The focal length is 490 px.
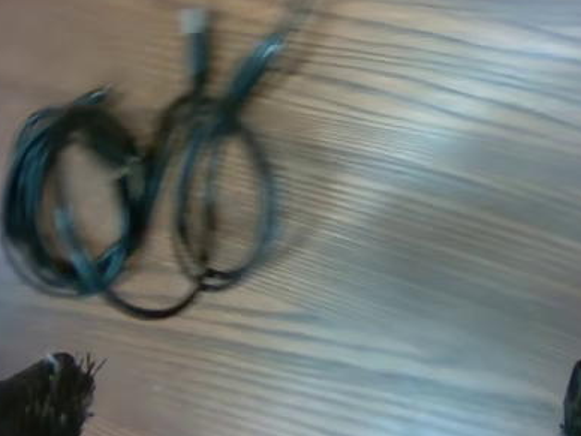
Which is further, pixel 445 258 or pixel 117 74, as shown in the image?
pixel 117 74

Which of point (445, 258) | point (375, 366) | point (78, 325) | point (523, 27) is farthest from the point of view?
point (78, 325)

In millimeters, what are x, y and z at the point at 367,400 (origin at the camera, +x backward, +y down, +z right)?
(-262, 99, 42)

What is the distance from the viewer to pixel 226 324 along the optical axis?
290mm

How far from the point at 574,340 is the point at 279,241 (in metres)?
0.154

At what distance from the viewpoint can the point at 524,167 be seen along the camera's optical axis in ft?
0.699

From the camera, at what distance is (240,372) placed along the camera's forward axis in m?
0.291

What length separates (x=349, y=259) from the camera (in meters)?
0.254

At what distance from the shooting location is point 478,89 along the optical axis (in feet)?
0.707

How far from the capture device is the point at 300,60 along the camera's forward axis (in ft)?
0.811

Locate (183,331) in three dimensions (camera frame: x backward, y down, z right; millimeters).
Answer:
(-302, 69, -64)

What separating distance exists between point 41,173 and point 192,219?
0.113 metres

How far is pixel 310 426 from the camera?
279 millimetres

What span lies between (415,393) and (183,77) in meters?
0.212

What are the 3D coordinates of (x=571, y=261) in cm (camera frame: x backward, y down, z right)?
(-21.1, 2.0, 12.8)

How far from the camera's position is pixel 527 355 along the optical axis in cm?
22.6

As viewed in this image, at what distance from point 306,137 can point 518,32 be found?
11.2cm

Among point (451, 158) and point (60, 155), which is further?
point (60, 155)

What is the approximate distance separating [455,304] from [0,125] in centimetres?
30.7

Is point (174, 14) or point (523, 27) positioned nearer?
point (523, 27)

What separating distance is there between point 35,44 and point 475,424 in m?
0.338

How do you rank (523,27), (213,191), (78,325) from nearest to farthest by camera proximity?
(523,27) < (213,191) < (78,325)

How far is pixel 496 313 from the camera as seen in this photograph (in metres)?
0.228
